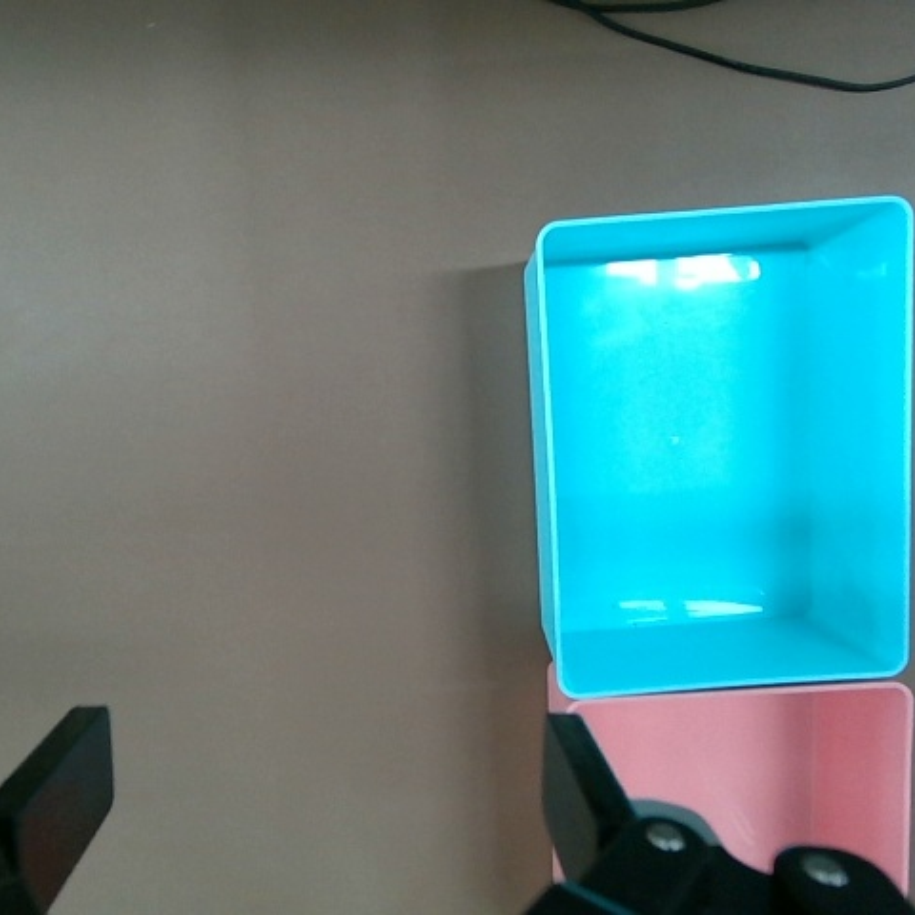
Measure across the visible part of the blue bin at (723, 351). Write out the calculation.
True size: about 32.2 cm
Opposite edges: (717, 211), (740, 685)
Size in the image = sqrt((740 - 717)^2 + (685 - 211)^2) = 475 px
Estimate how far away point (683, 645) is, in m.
0.564
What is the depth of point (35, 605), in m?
0.608
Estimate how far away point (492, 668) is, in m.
0.609
